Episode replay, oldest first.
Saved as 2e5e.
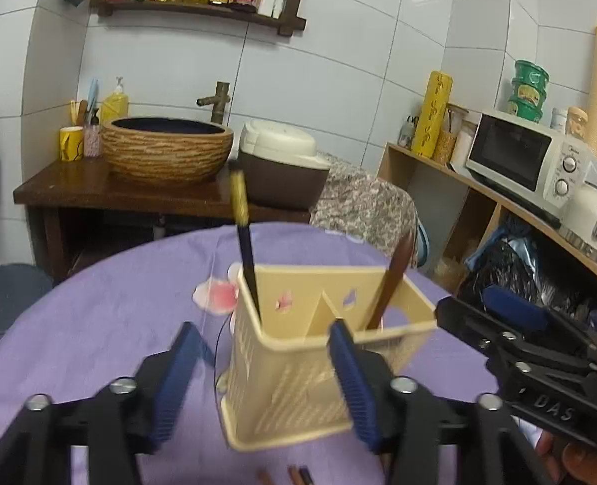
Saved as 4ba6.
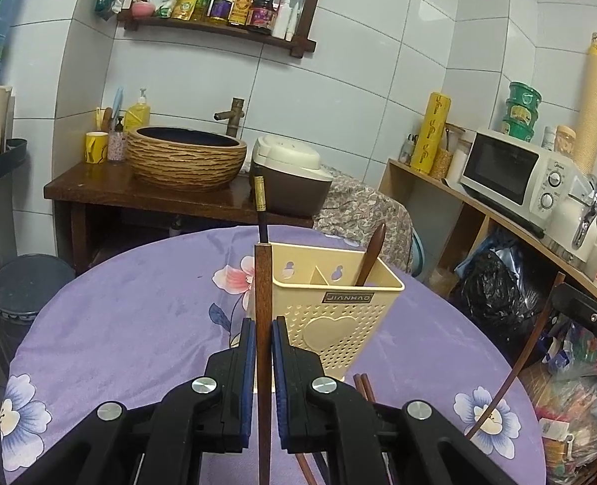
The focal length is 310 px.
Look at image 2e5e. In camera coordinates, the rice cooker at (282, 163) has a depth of 677 millimeters.
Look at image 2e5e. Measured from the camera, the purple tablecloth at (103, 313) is 302 millimeters away.
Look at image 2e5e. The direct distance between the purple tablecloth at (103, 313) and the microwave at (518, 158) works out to 1106 millimeters.
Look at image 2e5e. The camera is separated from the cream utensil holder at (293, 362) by 163 millimeters.
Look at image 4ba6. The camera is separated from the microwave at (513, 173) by 837 millimeters.
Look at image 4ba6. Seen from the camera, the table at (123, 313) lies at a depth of 342 millimeters.
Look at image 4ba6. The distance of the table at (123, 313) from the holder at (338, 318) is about 269 millimeters.
